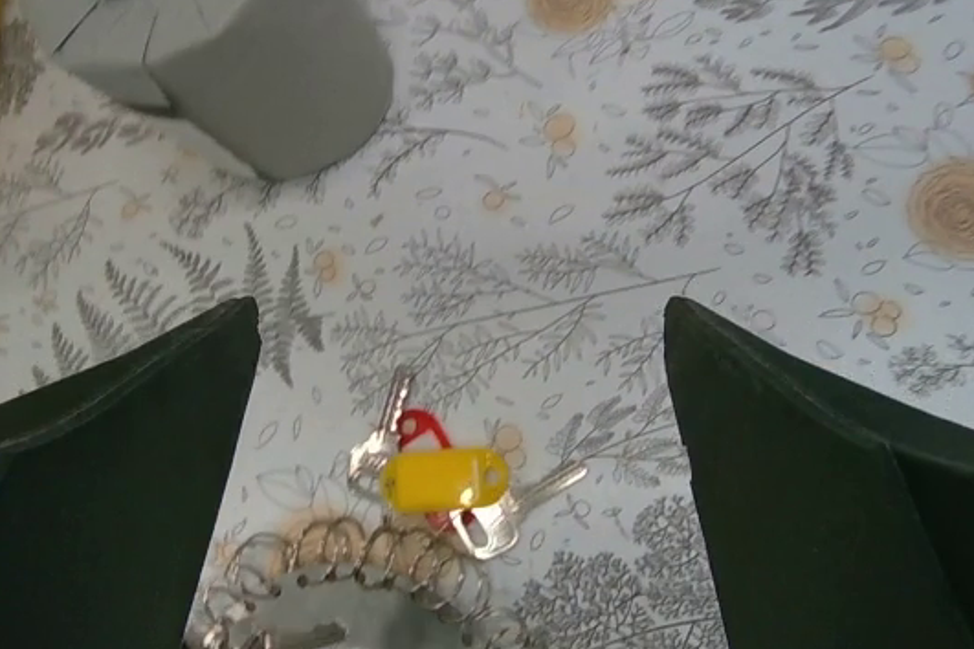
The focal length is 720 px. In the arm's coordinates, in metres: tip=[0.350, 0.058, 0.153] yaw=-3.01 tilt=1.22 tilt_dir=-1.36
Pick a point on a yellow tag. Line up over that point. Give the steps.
Yellow tag: at (424, 481)
Going straight down, the gripper lands at: (542, 391)
Gap right in the picture ≈ -0.044 m
Gap up in the picture ≈ -0.034 m
Picture right, in the arm's axes = (cos(yaw), sin(yaw)) = (cos(-3.01), sin(-3.01)) = (-0.991, -0.131)
Picture up, in the arm's axes = (-sin(yaw), cos(yaw)) = (0.131, -0.991)
Move = gap right × picture right + gap up × picture up = -0.044 × (-0.991, -0.131) + (-0.034) × (0.131, -0.991) = (0.039, 0.039) m
Goal = tip + move = (0.350, 0.058) + (0.039, 0.039) = (0.389, 0.097) m
Distance to move = √(0.039² + 0.039²) = 0.055 m
Lined up before the move (within 0.02 m)? 0.055 ≥ 0.02, so no
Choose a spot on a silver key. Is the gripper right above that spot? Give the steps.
Silver key: at (367, 457)
Going straight down, the gripper lands at: (542, 391)
Gap right in the picture ≈ -0.070 m
Gap up in the picture ≈ -0.025 m
Picture right, in the arm's axes = (cos(yaw), sin(yaw)) = (cos(-3.01), sin(-3.01)) = (-0.991, -0.131)
Picture up, in the arm's axes = (-sin(yaw), cos(yaw)) = (0.131, -0.991)
Move = gap right × picture right + gap up × picture up = -0.070 × (-0.991, -0.131) + (-0.025) × (0.131, -0.991) = (0.066, 0.034) m
Goal = tip + move = (0.350, 0.058) + (0.066, 0.034) = (0.416, 0.092) m
Distance to move = √(0.066² + 0.034²) = 0.074 m
Lined up (within 0.02 m)? 0.074 ≥ 0.02, so no
